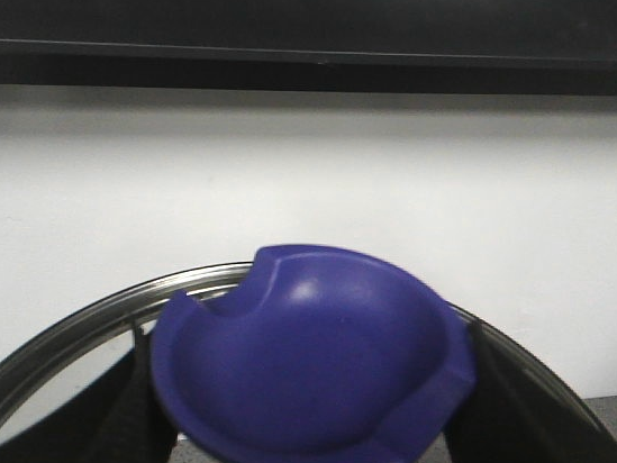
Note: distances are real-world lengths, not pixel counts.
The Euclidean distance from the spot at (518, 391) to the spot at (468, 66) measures 25.5 cm.
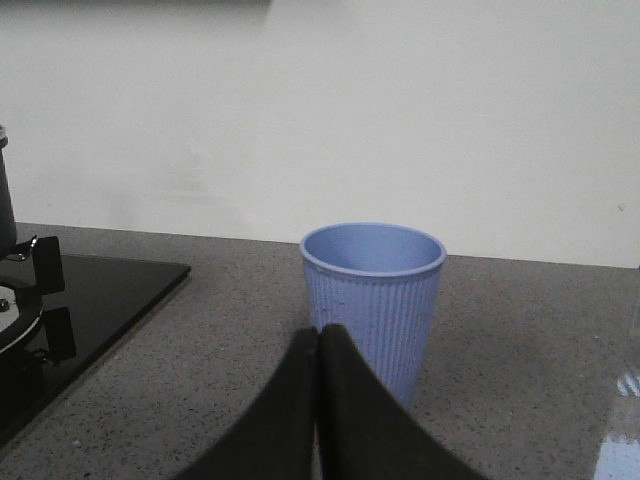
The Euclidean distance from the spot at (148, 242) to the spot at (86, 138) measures 14.7 cm.
